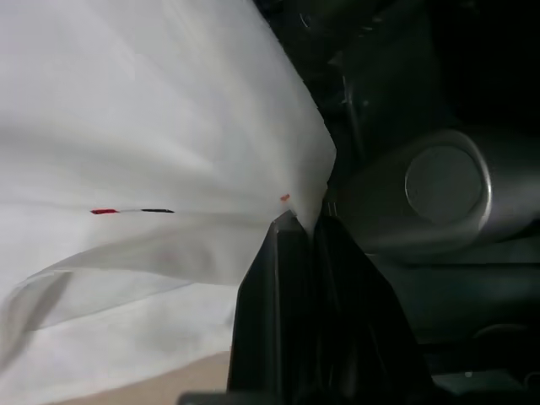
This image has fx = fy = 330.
How far away does the spot at pixel (462, 151) sit from the point where this was shot? (in centimetres) 23.6 cm
Camera distance of the spot at pixel (20, 62)? (in centimetres) 17.3 cm
what depth is the spot at pixel (9, 169) at
(in centimetres) 17.3 cm
How much farther off is the spot at pixel (522, 218) than the spot at pixel (29, 128)? (in centimetres) 6.0 cm
Depth estimate for the spot at pixel (45, 146), please. (in centimetres) 17.1 cm
